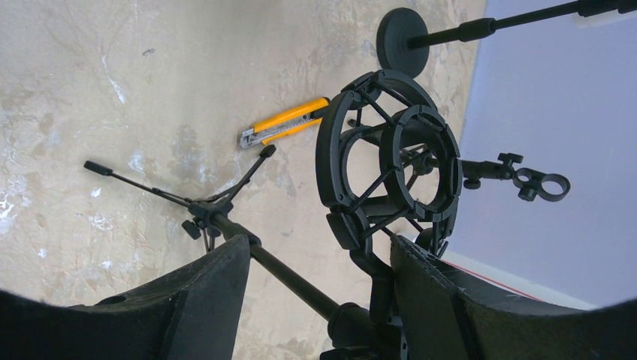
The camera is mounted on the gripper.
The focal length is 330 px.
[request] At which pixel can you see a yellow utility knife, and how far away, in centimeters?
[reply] <285, 122>, 41 cm
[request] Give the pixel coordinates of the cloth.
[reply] no cloth in this image
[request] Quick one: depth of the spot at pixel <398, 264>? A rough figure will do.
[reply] about 13 cm
